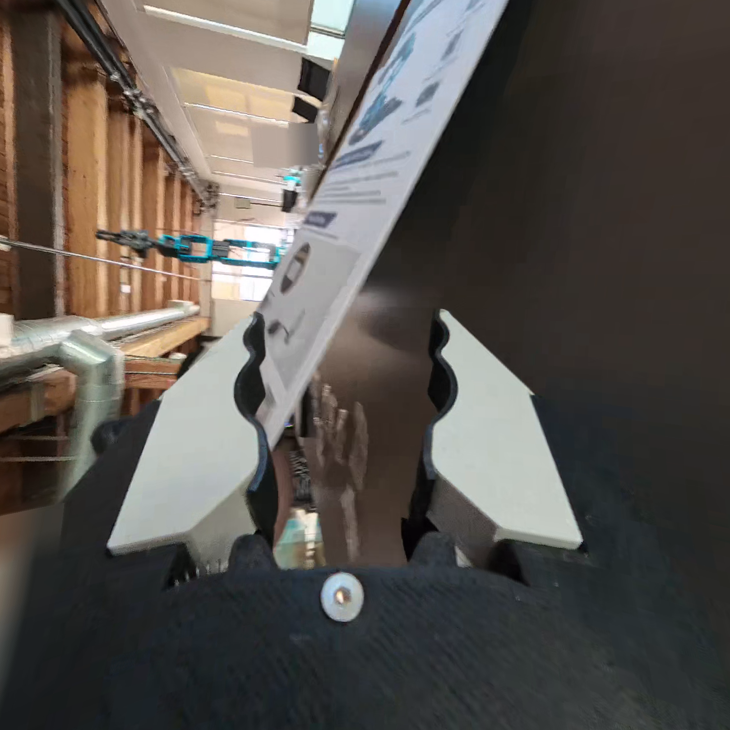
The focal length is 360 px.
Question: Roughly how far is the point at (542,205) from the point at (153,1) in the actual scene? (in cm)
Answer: ~602.5cm

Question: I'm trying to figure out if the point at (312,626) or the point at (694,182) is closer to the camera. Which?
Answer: The point at (312,626)

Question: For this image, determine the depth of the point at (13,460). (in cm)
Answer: ~307.2cm

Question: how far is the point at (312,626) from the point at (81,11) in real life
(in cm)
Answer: ~519.5cm

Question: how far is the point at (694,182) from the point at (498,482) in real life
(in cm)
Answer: ~8.2cm

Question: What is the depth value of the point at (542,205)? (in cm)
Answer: ~12.8cm

